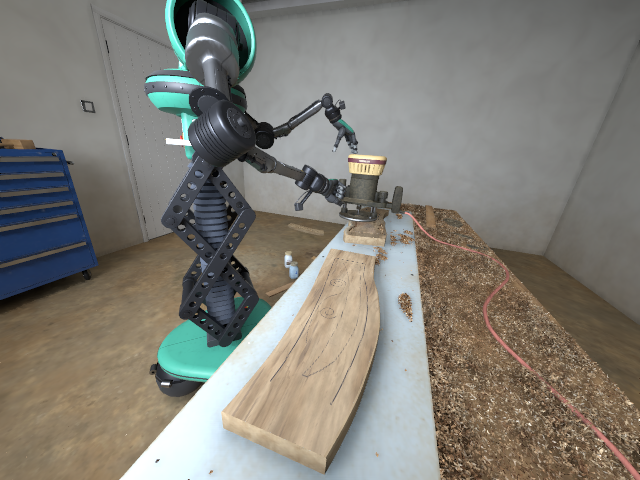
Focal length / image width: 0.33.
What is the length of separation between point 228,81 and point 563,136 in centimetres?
360.3

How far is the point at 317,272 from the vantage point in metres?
0.596

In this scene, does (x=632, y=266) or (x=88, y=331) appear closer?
(x=88, y=331)

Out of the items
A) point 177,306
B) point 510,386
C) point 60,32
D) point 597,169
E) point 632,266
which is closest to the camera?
point 510,386

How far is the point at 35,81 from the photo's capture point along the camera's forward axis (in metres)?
1.660

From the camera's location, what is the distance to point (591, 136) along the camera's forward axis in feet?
8.111

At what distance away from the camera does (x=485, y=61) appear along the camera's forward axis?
8.388ft

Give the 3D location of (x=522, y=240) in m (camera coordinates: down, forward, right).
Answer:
(0.006, 2.978, 2.595)

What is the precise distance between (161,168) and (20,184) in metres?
1.347

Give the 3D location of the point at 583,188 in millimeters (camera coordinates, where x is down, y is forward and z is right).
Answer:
(-556, 2507, 2842)

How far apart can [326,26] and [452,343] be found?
12.572 ft

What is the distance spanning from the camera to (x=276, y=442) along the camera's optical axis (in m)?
0.232

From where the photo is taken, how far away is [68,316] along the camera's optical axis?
1.462 meters

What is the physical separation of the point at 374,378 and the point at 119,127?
2963 mm

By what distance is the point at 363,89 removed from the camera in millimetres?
3023

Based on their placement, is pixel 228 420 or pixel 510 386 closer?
pixel 228 420

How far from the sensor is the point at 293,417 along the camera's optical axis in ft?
0.803

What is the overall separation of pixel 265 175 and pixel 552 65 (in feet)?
12.140

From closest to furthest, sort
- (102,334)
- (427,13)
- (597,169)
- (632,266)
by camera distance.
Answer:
(102,334) → (632,266) → (597,169) → (427,13)

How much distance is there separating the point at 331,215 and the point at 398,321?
333.2 centimetres

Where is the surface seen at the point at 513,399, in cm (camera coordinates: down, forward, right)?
(22.1, 32.1, 26.8)

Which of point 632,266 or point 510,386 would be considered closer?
point 510,386

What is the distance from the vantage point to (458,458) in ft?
0.801
